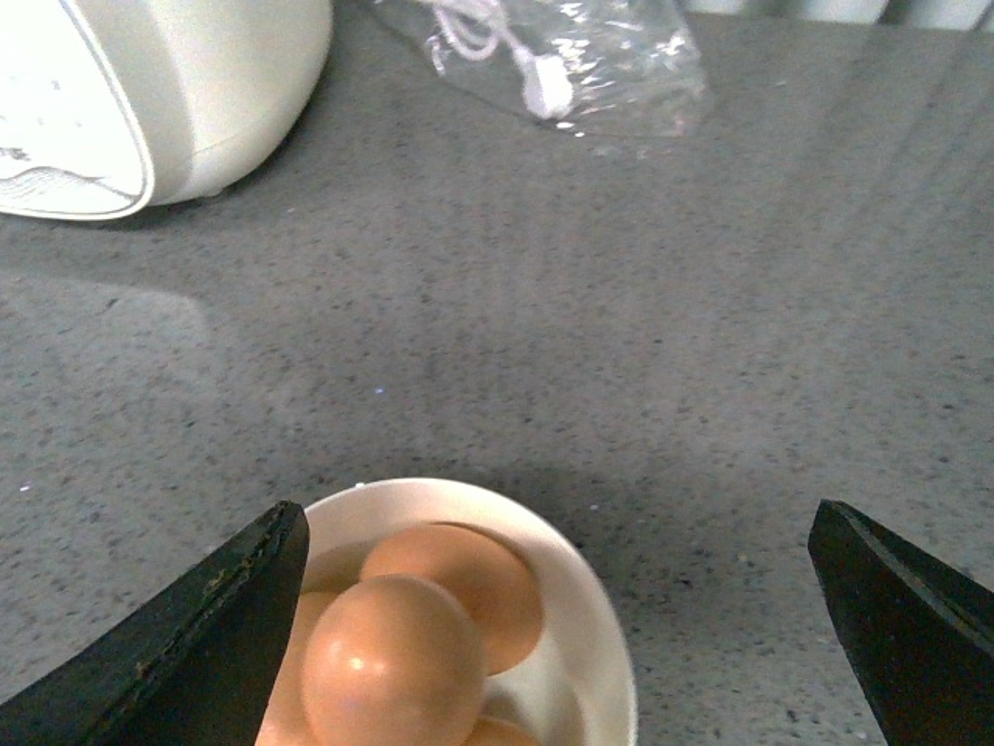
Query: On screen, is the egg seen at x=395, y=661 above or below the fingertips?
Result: below
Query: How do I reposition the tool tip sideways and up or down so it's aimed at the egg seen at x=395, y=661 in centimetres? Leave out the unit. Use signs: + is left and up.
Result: 2.9, -4.5
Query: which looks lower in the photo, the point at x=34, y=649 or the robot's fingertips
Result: the point at x=34, y=649
